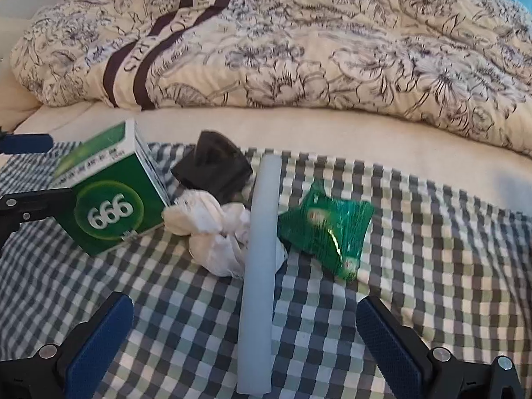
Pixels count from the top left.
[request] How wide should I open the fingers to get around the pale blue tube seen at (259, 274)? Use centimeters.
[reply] Around 2 centimeters.
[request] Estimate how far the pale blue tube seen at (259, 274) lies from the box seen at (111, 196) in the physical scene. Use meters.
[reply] Around 0.13 meters.
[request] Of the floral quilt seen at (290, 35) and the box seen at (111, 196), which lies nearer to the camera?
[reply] The box.
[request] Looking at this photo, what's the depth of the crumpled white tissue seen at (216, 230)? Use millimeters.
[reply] Around 193 millimeters.
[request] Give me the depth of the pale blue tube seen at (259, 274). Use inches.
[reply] Around 7 inches.
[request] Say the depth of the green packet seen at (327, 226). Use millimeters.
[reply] Around 183 millimeters.
